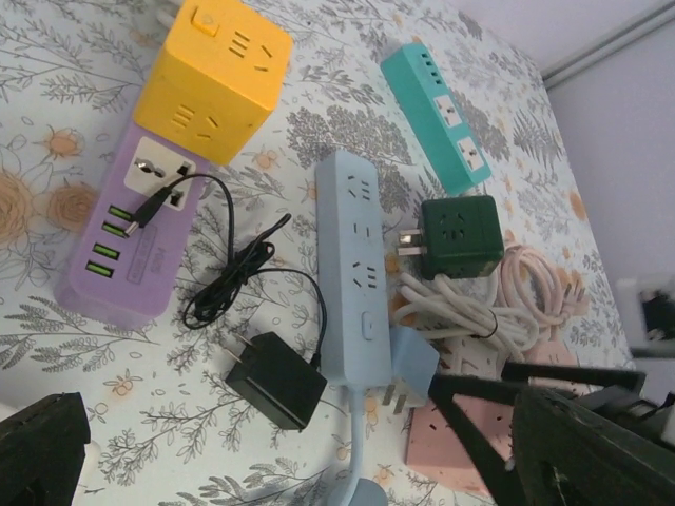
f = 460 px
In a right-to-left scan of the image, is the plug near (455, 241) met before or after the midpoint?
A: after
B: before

B

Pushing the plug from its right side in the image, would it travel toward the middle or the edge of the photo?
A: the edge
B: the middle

B

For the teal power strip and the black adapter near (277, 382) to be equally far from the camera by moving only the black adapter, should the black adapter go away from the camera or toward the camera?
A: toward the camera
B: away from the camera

B

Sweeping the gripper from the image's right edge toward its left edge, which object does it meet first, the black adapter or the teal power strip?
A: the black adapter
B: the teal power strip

B

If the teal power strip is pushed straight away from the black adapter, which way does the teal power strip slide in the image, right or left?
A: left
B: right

B

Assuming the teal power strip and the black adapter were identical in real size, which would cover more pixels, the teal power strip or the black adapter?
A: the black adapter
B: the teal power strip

A

